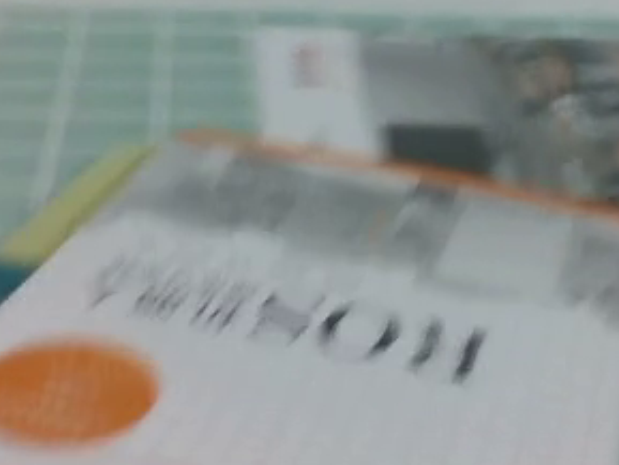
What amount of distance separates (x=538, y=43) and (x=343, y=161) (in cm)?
26.2

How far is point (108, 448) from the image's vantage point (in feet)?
1.10

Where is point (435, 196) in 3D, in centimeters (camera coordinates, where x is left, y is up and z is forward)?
(-4.6, 1.3, 47.2)

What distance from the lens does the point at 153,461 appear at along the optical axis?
0.33 m

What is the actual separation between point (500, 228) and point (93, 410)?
0.563ft

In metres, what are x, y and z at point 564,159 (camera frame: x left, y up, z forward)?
(-0.114, 0.033, 0.580)

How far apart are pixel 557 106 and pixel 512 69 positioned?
0.159 feet

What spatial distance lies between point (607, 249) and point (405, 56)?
0.866 ft

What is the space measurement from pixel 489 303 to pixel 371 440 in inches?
3.37

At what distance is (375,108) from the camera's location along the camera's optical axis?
2.042 ft

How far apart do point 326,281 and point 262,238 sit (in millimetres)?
34

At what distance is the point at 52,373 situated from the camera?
1.188 ft

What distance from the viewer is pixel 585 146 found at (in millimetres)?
593

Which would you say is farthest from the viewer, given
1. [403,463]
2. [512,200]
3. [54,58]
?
[54,58]

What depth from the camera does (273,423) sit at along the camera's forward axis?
348 mm

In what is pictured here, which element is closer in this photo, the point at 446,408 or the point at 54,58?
the point at 446,408

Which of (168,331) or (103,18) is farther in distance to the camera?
(103,18)

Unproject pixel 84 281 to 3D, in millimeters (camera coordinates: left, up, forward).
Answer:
(70, -15, 406)

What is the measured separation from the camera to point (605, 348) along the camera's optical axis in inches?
15.53

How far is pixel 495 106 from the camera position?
632 mm

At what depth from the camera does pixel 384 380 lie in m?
0.37

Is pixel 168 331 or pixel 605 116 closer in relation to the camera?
pixel 168 331

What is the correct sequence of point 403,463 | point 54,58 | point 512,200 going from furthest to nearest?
point 54,58 → point 512,200 → point 403,463
